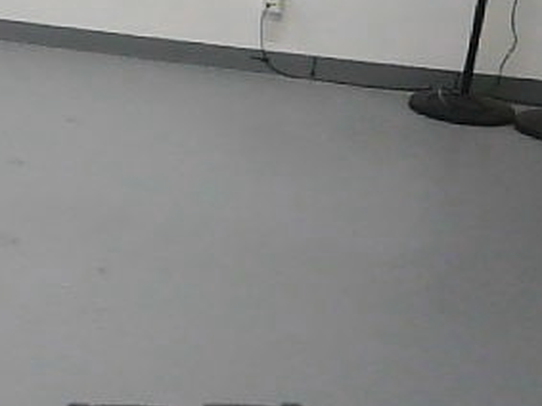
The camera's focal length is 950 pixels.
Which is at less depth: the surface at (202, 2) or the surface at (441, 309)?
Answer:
the surface at (441, 309)
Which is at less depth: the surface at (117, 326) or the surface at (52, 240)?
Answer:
the surface at (117, 326)
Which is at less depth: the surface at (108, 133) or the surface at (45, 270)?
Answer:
the surface at (45, 270)
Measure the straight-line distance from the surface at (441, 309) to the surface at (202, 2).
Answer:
7.2ft
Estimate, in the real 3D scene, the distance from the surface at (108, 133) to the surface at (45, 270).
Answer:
3.4ft
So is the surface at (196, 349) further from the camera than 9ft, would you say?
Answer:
no
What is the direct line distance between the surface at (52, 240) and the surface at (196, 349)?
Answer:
2.0ft
